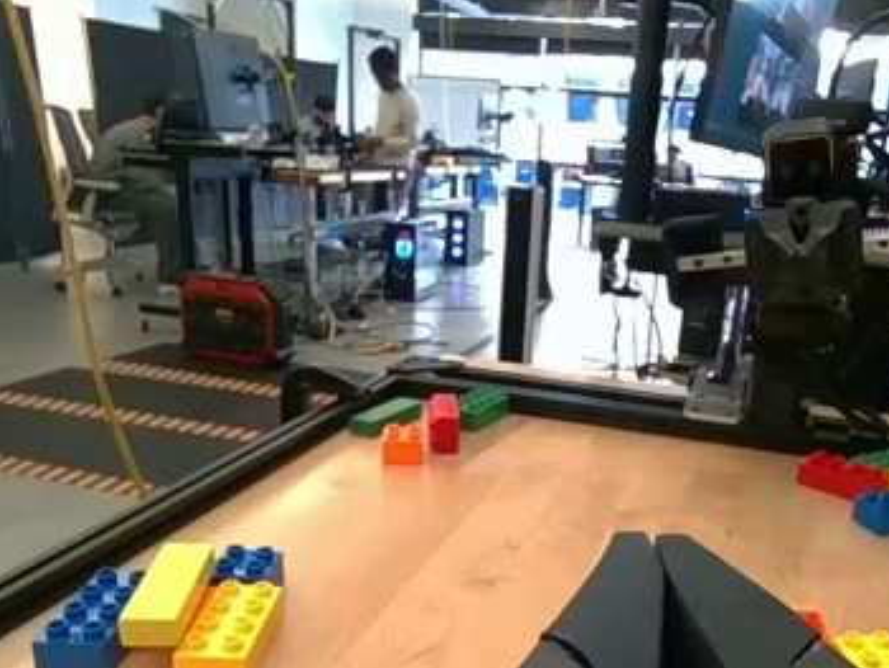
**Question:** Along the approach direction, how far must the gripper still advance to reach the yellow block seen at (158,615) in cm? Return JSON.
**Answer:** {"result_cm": 21.5}

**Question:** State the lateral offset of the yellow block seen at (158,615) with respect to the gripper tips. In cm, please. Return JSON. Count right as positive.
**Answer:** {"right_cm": -19.1}

